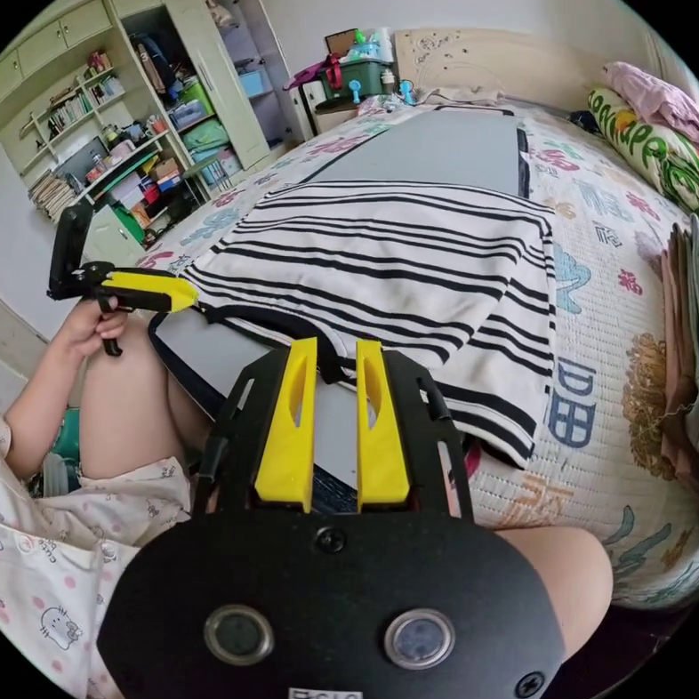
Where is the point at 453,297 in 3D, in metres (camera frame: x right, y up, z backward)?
(0.139, 0.068, -0.312)

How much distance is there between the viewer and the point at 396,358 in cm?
10.4

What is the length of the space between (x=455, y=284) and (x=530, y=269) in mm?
144

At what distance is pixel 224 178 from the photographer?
2492mm

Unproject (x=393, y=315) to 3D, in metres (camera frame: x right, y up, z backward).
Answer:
(0.058, 0.045, -0.324)

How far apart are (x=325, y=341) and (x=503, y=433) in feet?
0.747

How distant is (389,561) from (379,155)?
912 millimetres

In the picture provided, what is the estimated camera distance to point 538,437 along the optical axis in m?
0.222

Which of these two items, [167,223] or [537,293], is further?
[167,223]

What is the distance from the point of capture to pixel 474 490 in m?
0.217

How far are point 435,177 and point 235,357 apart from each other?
58.2 centimetres

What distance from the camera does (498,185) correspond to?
43.7 cm

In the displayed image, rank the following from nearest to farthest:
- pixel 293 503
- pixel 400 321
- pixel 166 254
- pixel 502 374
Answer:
1. pixel 293 503
2. pixel 502 374
3. pixel 400 321
4. pixel 166 254

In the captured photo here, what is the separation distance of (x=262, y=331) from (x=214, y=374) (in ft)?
0.322

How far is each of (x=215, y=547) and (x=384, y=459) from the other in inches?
1.96

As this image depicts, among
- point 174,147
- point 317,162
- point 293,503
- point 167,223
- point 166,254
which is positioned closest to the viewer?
point 293,503

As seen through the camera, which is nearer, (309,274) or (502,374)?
(502,374)

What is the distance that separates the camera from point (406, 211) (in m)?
0.436

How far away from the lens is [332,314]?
1.130 feet

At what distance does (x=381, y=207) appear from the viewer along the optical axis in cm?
46.2

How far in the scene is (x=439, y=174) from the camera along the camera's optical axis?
50.1 centimetres

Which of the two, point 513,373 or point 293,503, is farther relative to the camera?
point 513,373

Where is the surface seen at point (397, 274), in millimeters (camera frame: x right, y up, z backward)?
(73, 111, -360)
